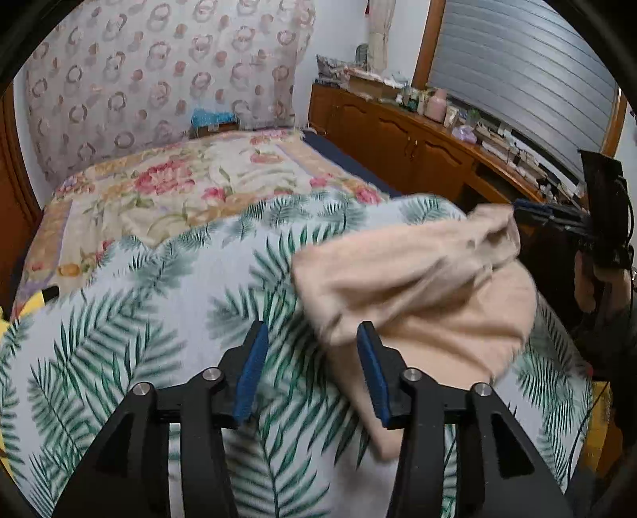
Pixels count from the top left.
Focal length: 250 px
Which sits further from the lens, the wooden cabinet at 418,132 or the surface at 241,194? the wooden cabinet at 418,132
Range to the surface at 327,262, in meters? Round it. around 0.16 m
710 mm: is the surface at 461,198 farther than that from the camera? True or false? true
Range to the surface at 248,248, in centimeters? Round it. around 21 cm
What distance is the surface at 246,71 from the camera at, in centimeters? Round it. around 129 cm
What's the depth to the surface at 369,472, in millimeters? around 108 mm
